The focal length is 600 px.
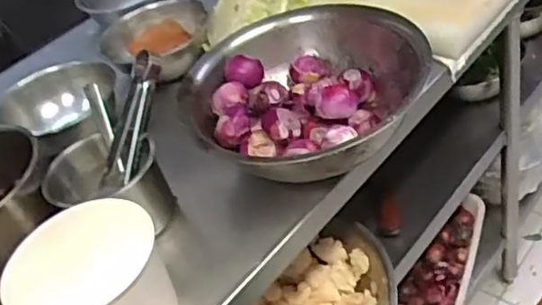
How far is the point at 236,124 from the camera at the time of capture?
0.699 metres

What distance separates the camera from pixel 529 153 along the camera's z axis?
1342 mm

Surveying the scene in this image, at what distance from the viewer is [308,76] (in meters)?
0.781

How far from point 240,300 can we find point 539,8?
3.276 feet

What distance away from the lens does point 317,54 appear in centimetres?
81.0

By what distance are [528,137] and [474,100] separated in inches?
8.68

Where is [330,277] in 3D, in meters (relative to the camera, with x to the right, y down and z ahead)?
(0.090, 0.188, 0.904)

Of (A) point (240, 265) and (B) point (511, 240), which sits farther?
(B) point (511, 240)

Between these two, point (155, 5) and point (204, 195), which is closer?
point (204, 195)

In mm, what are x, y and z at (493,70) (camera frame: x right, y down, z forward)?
(461, -171, 1212)

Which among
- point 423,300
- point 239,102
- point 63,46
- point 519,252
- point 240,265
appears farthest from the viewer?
point 519,252

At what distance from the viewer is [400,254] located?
1019 millimetres

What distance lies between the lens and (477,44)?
0.835 metres

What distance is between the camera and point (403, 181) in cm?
107.9

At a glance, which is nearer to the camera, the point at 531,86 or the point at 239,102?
the point at 239,102

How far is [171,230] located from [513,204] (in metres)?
0.936

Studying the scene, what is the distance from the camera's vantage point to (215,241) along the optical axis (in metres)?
0.773

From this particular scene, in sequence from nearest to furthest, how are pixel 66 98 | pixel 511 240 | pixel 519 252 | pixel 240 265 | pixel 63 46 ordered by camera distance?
pixel 240 265, pixel 66 98, pixel 63 46, pixel 511 240, pixel 519 252

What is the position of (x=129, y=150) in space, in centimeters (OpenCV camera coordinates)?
(-15.7, -0.2, 70.4)

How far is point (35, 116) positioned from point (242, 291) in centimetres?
40.1

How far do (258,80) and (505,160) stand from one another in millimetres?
789

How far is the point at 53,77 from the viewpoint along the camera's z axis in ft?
2.910

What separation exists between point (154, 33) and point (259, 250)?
43.6 cm
